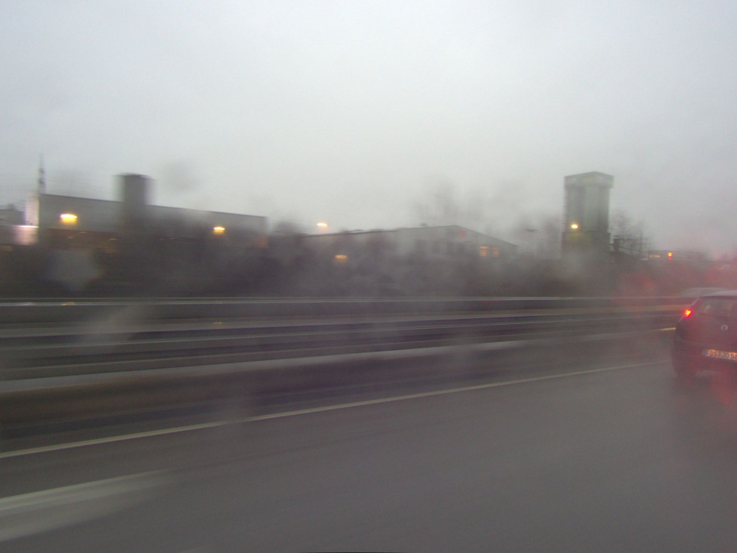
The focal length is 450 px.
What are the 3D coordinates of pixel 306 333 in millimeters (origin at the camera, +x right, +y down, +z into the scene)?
(-856, 750, 6190)

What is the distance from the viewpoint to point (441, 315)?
27.7 ft

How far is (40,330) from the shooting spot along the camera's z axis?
492cm

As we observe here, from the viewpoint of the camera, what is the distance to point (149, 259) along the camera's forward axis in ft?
59.8

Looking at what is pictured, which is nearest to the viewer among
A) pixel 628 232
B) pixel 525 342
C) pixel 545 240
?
pixel 525 342

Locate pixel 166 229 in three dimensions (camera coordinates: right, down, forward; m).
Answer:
(-8.90, -2.01, 19.83)

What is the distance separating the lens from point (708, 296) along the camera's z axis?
6.02 metres

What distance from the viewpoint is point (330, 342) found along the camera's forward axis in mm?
6345

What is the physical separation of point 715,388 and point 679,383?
15.1 inches

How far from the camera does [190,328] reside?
609 centimetres

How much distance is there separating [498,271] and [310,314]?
86.6 feet

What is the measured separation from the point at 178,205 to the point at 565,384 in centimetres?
6748

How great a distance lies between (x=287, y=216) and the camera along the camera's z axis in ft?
84.8

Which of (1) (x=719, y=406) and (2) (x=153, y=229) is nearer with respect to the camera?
(1) (x=719, y=406)

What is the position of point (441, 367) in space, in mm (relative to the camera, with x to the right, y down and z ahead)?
(1132, 1362, 7137)

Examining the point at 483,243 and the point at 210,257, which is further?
the point at 483,243

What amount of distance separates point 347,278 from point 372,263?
1.75 m

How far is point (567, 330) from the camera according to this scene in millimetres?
9226

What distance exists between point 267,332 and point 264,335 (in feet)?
0.65

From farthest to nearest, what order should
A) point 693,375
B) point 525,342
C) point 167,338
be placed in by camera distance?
1. point 525,342
2. point 693,375
3. point 167,338

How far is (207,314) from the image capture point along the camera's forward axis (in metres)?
5.69

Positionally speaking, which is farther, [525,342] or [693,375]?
[525,342]

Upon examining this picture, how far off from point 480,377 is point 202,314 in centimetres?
423
